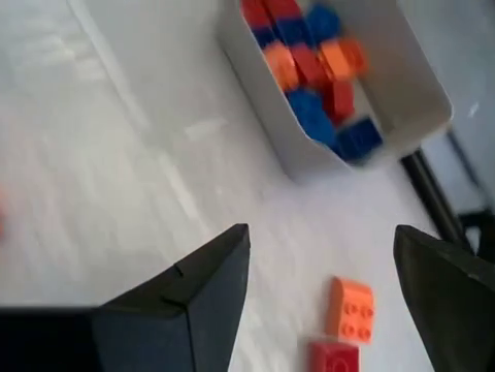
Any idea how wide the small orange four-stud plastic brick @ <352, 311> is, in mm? 38 millimeters
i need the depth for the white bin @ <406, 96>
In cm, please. 31.4 centimeters
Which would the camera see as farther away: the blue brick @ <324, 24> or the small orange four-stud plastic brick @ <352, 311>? The blue brick
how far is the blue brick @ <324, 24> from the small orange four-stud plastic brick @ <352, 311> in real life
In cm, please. 26.4 centimeters
